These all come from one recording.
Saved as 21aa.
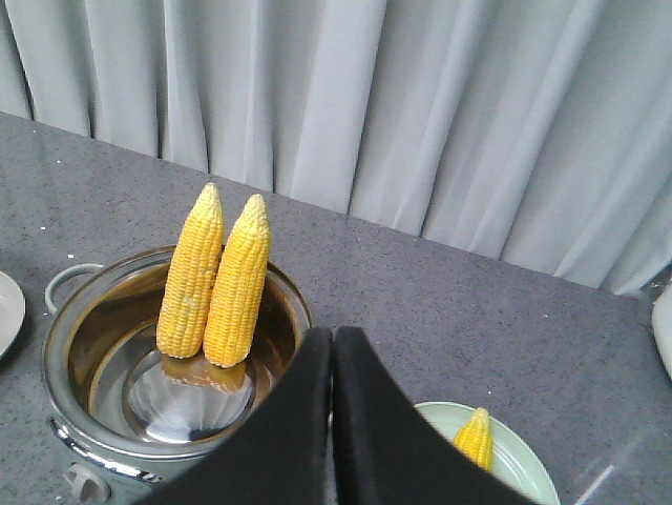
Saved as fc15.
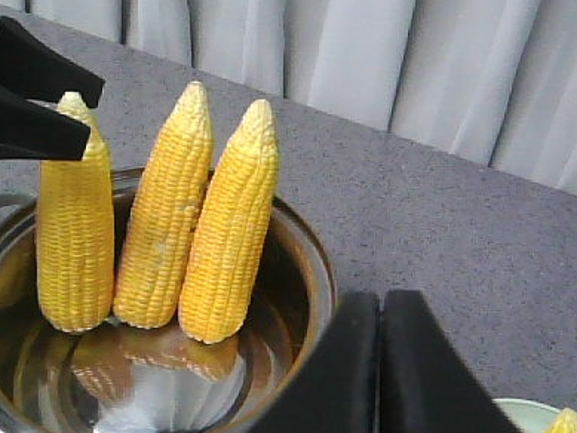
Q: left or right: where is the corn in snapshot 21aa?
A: left
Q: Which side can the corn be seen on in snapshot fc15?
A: left
